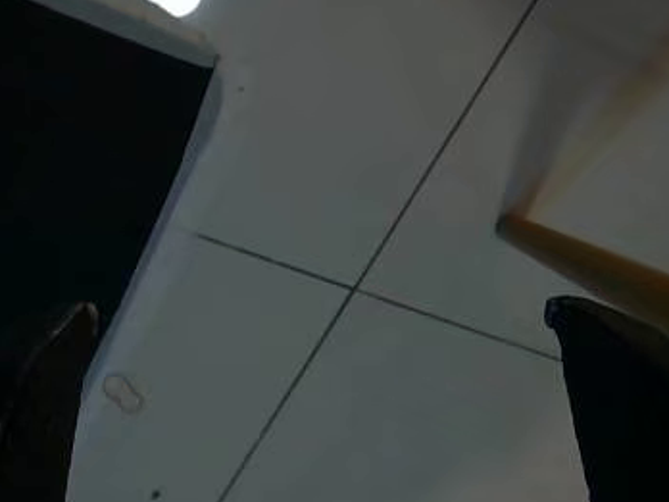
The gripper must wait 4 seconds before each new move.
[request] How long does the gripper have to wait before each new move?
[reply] 4 seconds
[request] How much extra distance from the camera does point x=431, y=329 have compared with the pale tiled floor at x=414, y=149?
[reply] Roughly 8.9 cm
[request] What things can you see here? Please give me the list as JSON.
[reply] ["pale tiled floor", "tan pole-like object", "large black area with a pale edge", "two dark gripper fingers"]
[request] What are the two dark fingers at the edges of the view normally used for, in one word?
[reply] Gripping
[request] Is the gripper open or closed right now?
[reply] Open
[request] I need the actual distance from the pale tiled floor at x=414, y=149 to point x=123, y=302, not the on-screen one.
[reply] Roughly 25.2 cm
